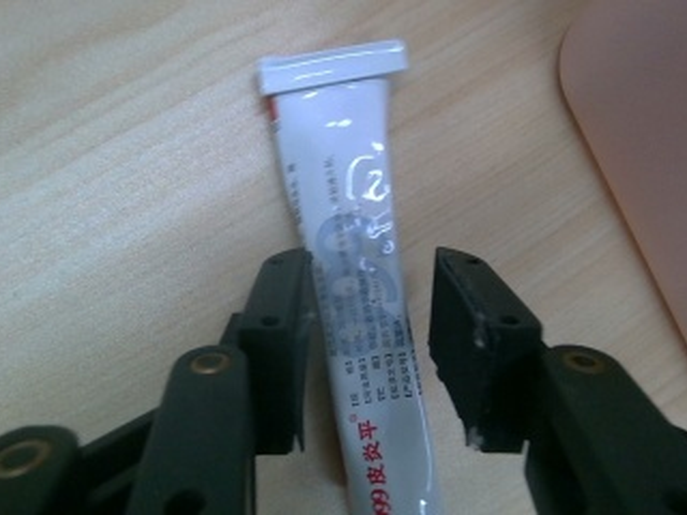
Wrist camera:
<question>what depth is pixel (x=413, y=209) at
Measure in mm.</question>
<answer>The camera is 124 millimetres from pixel (x=413, y=209).</answer>
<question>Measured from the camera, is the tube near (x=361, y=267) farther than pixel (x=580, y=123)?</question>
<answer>No</answer>
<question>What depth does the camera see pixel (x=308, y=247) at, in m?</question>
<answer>Roughly 0.095 metres from the viewpoint.</answer>
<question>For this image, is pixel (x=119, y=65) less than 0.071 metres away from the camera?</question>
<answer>No</answer>
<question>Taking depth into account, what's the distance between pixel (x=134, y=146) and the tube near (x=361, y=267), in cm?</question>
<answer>I get 6.1 centimetres.</answer>
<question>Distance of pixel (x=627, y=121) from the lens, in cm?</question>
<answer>It's about 11.7 centimetres away.</answer>
